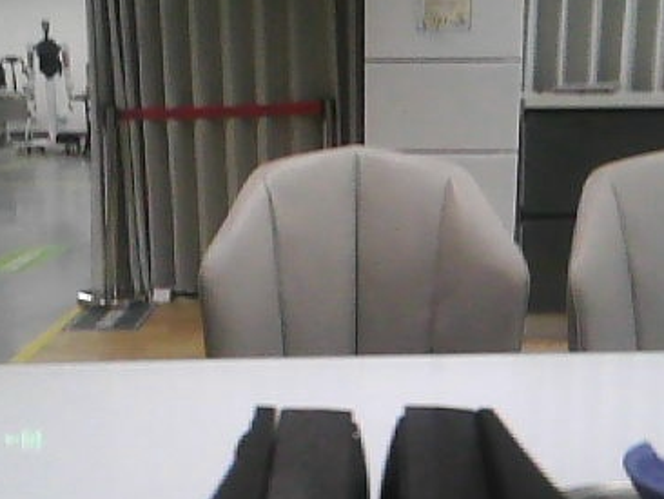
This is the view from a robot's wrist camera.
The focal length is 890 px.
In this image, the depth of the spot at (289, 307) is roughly 4 feet.
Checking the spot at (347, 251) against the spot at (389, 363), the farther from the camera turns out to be the spot at (347, 251).
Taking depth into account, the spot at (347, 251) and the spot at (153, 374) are 2 feet apart.
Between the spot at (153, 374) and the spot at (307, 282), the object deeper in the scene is the spot at (307, 282).
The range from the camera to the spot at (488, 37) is 10 feet.
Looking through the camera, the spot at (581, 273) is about 4 feet away.
